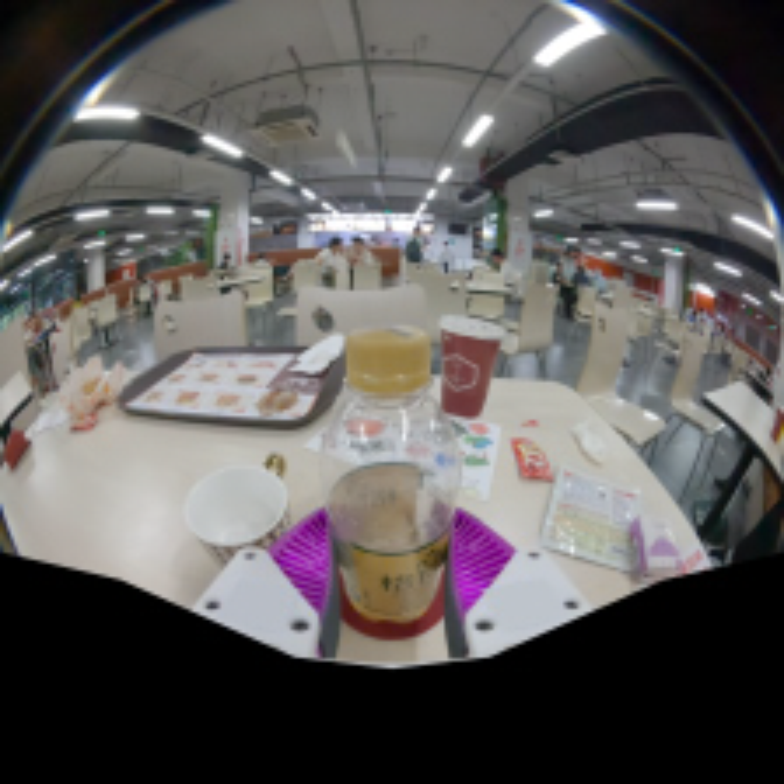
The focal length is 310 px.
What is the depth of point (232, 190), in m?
5.097
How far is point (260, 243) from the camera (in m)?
6.455
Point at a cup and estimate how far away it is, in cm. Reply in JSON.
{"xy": [470, 348], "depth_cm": 36.7}
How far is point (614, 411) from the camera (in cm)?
111.0
